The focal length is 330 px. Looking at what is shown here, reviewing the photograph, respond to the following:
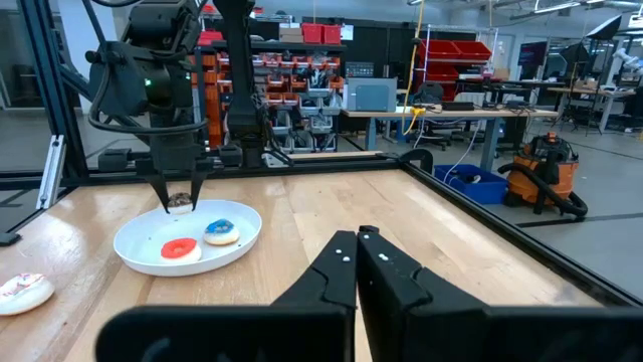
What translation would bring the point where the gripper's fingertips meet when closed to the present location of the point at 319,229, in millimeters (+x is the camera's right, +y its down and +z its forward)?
(-15, 55, 391)

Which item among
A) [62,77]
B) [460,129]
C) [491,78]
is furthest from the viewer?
[460,129]

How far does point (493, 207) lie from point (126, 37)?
100.79 inches

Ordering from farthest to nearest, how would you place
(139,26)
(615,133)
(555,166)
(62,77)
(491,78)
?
(615,133) → (491,78) → (555,166) → (62,77) → (139,26)

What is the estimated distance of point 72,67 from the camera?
0.609 meters

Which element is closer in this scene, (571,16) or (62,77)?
(62,77)

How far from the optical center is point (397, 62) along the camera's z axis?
10.870ft

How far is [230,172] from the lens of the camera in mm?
728

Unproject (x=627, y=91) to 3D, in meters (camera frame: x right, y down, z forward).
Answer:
(3.847, -1.141, 4.075)

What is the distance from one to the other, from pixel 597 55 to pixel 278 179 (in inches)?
203.21

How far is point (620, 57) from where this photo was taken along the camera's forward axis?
4.129 metres

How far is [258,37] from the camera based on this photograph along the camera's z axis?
2.358 meters

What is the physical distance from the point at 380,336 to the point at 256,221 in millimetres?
421

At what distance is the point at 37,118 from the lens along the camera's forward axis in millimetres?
4382

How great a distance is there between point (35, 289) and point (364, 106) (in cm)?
214.9

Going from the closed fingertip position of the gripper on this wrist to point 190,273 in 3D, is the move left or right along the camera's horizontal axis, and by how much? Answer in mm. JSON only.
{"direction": "left", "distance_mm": 166}

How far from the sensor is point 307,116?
2453mm

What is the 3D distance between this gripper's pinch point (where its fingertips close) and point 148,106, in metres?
0.333

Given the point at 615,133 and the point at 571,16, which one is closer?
the point at 571,16

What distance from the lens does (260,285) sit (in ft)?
1.220

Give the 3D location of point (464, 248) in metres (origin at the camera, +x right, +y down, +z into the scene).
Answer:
(0.196, 0.093, 0.449)

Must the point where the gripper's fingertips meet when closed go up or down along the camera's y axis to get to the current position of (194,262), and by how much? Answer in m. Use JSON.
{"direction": "down", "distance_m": 0.076}

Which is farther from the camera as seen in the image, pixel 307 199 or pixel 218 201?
pixel 307 199

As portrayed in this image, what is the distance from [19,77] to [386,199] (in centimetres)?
563.6

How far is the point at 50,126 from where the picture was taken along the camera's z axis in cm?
61.4

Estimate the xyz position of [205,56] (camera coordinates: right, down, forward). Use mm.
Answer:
(-876, -930, 2418)

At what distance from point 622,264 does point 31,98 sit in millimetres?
6291
